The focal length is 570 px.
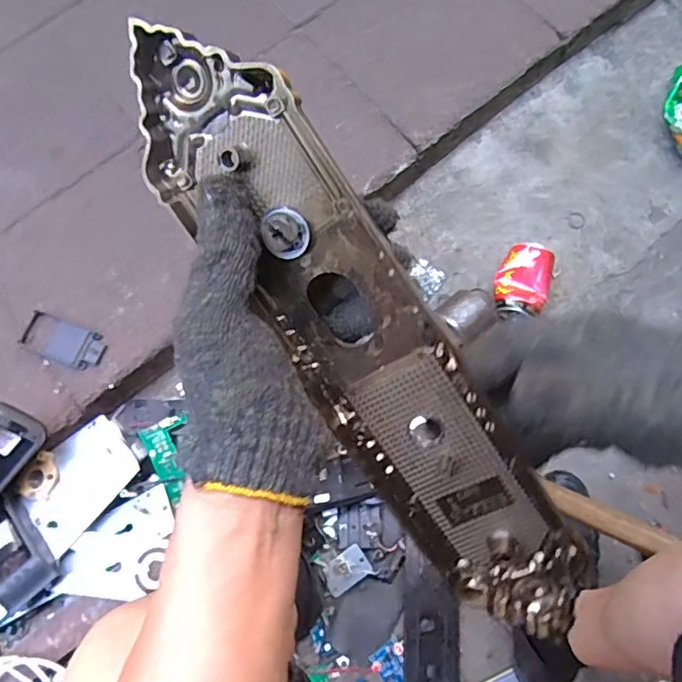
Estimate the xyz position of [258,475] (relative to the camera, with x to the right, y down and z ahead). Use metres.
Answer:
(-0.036, 0.058, 0.245)

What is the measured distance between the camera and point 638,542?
58.7 cm

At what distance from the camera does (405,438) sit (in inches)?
11.28

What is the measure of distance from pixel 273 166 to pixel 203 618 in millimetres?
194

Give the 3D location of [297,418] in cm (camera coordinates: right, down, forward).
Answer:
(-2.0, 3.5, 25.5)

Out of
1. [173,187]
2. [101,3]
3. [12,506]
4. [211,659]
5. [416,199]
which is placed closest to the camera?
[211,659]

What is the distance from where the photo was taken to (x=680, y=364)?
231 millimetres

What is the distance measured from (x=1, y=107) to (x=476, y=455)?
1.088 meters

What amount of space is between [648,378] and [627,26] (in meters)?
0.985

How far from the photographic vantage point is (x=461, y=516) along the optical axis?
0.970ft

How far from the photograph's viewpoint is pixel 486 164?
88.9cm

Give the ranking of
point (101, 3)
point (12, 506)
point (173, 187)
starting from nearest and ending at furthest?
point (173, 187) → point (12, 506) → point (101, 3)

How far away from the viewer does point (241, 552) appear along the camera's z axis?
0.800 ft

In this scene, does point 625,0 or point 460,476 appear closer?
point 460,476

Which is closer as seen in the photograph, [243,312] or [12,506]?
[243,312]

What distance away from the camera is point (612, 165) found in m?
0.889

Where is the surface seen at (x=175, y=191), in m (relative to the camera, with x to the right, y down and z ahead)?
(-0.076, -0.068, 0.262)

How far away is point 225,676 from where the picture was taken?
0.754 ft

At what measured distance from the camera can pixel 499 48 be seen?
85.4 centimetres

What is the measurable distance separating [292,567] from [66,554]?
0.603 m

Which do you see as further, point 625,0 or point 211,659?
point 625,0

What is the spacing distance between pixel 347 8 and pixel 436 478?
0.918m

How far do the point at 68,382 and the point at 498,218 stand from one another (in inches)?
26.45
